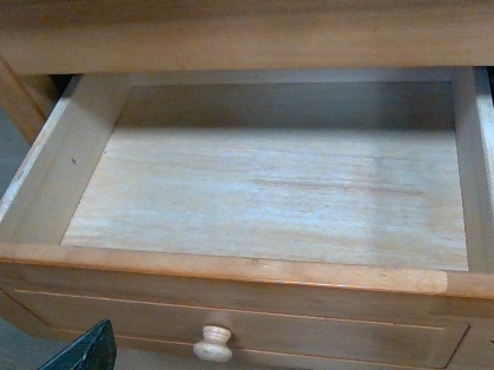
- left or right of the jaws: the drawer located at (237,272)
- To reach the drawer located at (237,272), the hand has to go left.
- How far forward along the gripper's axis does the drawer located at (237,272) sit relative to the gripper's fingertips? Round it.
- The approach depth from the fingertips to the drawer located at (237,272) is about 12cm.
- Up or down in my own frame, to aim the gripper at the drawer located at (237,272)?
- In the gripper frame, the vertical direction toward the drawer located at (237,272) is down.
